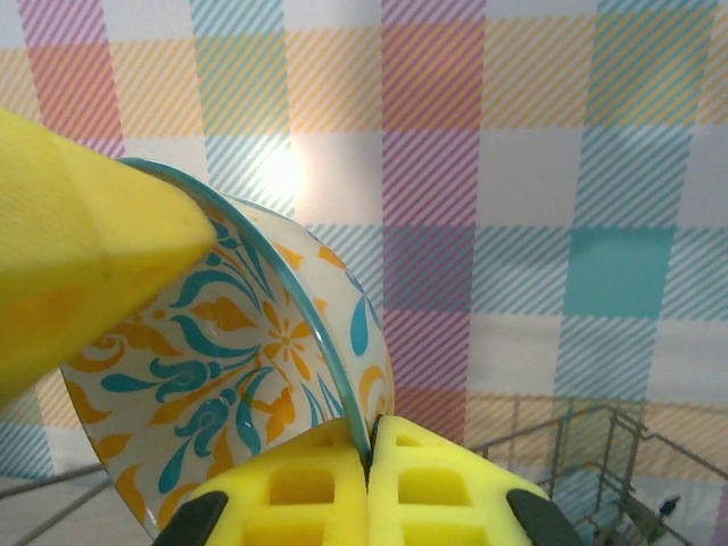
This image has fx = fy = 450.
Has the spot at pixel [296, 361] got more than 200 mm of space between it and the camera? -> No.
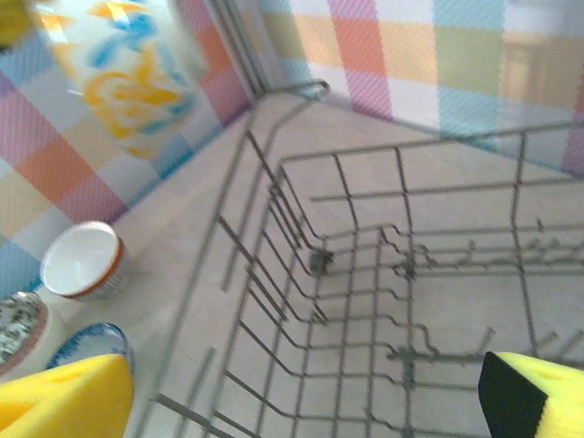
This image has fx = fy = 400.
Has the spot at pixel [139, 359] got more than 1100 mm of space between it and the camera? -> No.
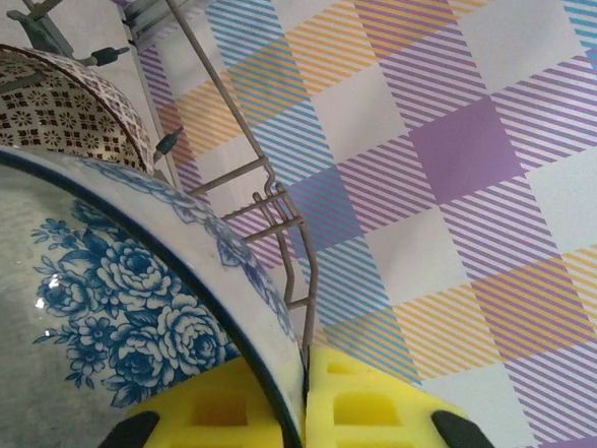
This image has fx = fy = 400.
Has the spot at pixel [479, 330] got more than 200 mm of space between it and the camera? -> Yes.
